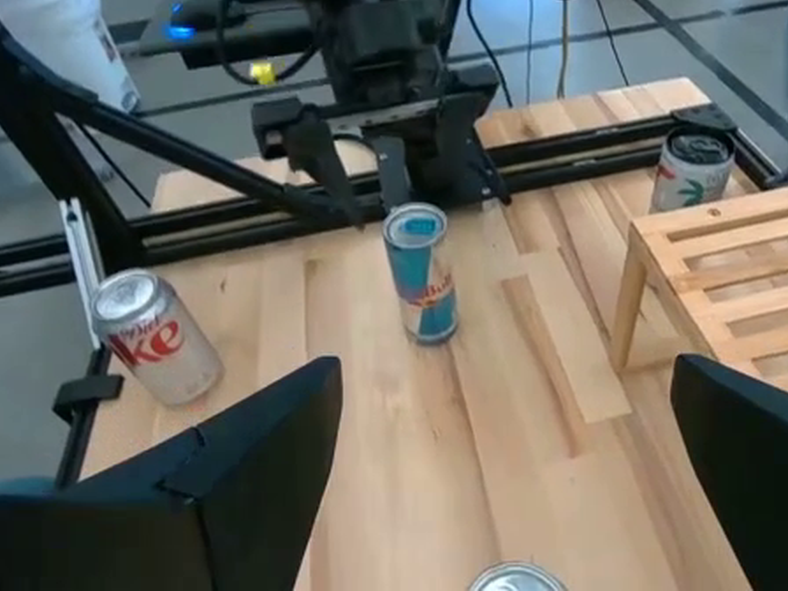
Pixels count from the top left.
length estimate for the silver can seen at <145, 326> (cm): 12.6
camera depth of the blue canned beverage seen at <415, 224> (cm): 46.2
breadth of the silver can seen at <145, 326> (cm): 6.3
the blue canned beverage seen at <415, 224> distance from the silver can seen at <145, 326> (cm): 22.8
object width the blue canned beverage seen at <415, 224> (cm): 4.7
